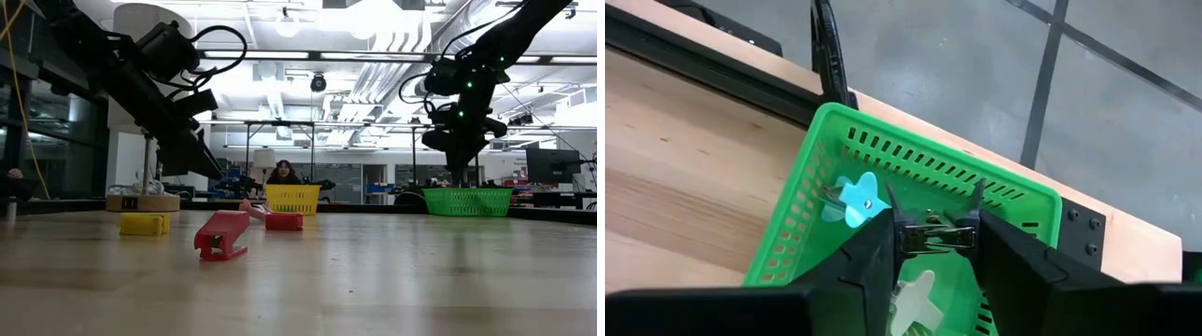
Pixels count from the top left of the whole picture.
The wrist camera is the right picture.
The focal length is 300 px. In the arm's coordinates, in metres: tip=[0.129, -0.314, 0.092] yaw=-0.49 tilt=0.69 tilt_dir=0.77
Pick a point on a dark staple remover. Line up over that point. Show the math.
Dark staple remover: pixel (933, 237)
Spot straight below the gripper: (939, 220)
Error right in the image ≈ -0.007 m
Error up in the image ≈ -0.007 m
Image right, in the arm's axes = (cos(yaw), sin(yaw)) = (cos(-0.49), sin(-0.49)) = (0.882, -0.471)
Image up, in the arm's axes = (-sin(yaw), cos(yaw)) = (0.471, 0.882)
Move = error right * image right + error up * image up = -0.007 * (0.882, -0.471) + (-0.007) * (0.471, 0.882) = (-0.009, -0.003) m
New position = tip + move = (0.129, -0.314) + (-0.009, -0.003) = (0.120, -0.317) m
Length of the move = sqrt((-0.009)^2 + (-0.003)^2) = 0.009 m
Lined up to begin with (within 0.02 m)? 0.009 < 0.02, so yes
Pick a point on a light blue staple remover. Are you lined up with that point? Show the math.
Light blue staple remover: pixel (858, 202)
Spot straight below the gripper: (939, 220)
Error right in the image ≈ -0.024 m
Error up in the image ≈ 0.019 m
Image right, in the arm's axes = (cos(yaw), sin(yaw)) = (cos(-0.49), sin(-0.49)) = (0.882, -0.471)
Image up, in the arm's axes = (-sin(yaw), cos(yaw)) = (0.471, 0.882)
Move = error right * image right + error up * image up = -0.024 * (0.882, -0.471) + 0.019 * (0.471, 0.882) = (-0.012, 0.028) m
New position = tip + move = (0.129, -0.314) + (-0.012, 0.028) = (0.117, -0.286) m
Length of the move = sqrt((-0.012)^2 + 0.028^2) = 0.030 m
Lined up (within 0.02 m)? 0.030 >= 0.02, so no
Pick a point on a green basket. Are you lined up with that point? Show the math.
Green basket: pixel (805, 215)
Spot straight below the gripper: (939, 220)
Error right in the image ≈ -0.054 m
Error up in the image ≈ 0.011 m
Image right, in the arm's axes = (cos(yaw), sin(yaw)) = (cos(-0.49), sin(-0.49)) = (0.882, -0.471)
Image up, in the arm's axes = (-sin(yaw), cos(yaw)) = (0.471, 0.882)
Move = error right * image right + error up * image up = -0.054 * (0.882, -0.471) + 0.011 * (0.471, 0.882) = (-0.042, 0.035) m
New position = tip + move = (0.129, -0.314) + (-0.042, 0.035) = (0.087, -0.279) m
Length of the move = sqrt((-0.042)^2 + 0.035^2) = 0.055 m
Lined up (within 0.02 m)? 0.055 >= 0.02, so no
